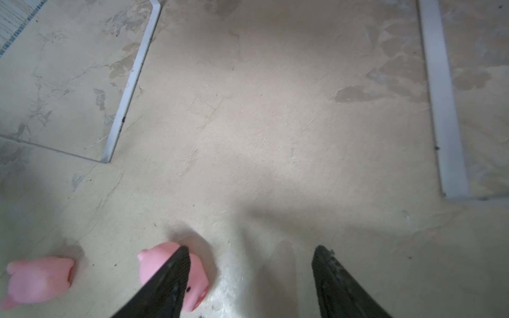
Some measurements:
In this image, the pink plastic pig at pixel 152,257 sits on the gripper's left.
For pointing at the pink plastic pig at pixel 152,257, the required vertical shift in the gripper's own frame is down.
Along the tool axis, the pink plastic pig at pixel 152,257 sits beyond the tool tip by 1.0 inches.
